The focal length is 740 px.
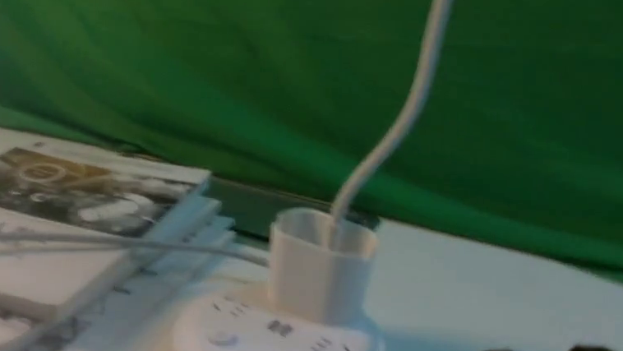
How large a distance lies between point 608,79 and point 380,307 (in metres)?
0.265

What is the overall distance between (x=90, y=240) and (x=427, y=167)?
1.057 ft

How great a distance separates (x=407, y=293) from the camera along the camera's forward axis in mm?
580

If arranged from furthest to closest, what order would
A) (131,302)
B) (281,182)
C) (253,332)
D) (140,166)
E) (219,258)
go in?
(281,182), (140,166), (219,258), (131,302), (253,332)

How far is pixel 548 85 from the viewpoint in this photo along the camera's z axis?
638mm

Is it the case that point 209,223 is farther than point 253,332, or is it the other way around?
point 209,223

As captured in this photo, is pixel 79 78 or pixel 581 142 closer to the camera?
pixel 581 142

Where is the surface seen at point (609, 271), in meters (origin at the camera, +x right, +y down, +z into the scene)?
(0.253, 0.082, 0.648)

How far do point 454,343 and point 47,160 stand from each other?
36.6 cm

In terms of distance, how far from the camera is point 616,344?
545 mm

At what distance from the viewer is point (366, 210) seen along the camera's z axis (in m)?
0.712

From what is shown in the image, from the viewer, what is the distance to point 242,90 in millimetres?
734

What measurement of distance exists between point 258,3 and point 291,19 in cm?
3.5

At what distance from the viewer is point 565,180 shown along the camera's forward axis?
652mm

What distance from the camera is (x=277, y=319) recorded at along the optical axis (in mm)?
472

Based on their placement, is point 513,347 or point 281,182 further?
point 281,182

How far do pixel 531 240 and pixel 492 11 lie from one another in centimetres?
20.2

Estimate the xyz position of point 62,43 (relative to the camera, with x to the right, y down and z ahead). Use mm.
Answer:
(-260, -138, 774)

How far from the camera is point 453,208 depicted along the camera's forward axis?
2.270 ft

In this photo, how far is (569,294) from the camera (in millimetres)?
607

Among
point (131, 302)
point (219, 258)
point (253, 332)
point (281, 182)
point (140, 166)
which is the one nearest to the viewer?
point (253, 332)

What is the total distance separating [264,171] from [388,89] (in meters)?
0.148

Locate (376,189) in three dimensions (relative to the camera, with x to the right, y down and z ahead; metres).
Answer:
(0.061, 0.013, 0.711)
